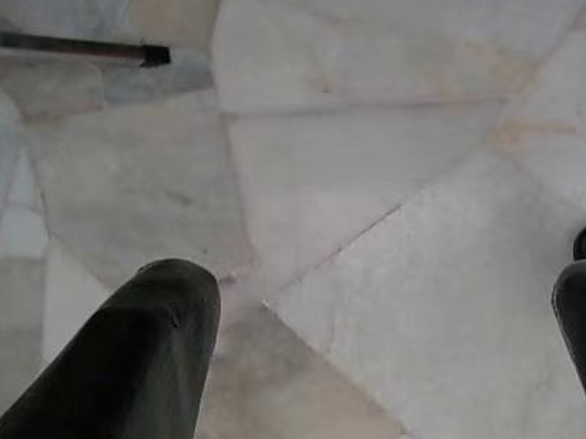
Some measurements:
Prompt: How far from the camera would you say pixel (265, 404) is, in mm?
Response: 723 mm.

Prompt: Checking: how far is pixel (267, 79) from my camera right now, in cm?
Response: 71 cm.

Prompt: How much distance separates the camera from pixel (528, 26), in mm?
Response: 591 mm.

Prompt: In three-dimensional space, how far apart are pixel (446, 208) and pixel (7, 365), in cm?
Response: 71 cm.

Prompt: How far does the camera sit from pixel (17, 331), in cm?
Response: 90 cm.

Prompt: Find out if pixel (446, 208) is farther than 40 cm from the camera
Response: Yes.

